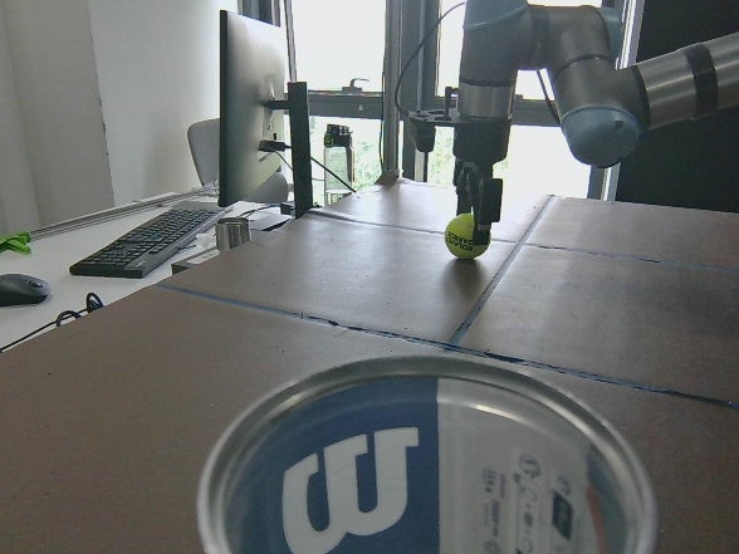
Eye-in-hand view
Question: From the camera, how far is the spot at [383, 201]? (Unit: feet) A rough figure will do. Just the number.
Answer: 4

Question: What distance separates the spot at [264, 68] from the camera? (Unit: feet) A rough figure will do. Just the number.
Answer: 4

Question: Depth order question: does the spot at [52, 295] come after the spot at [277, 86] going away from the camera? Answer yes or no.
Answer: no

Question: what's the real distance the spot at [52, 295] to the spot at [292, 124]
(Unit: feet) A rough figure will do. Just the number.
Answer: 2

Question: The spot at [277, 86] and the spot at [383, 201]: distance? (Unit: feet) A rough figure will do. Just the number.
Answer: 1

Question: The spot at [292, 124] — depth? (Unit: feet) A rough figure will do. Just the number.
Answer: 4

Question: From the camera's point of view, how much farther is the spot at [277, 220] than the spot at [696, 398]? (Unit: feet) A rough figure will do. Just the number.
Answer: 3

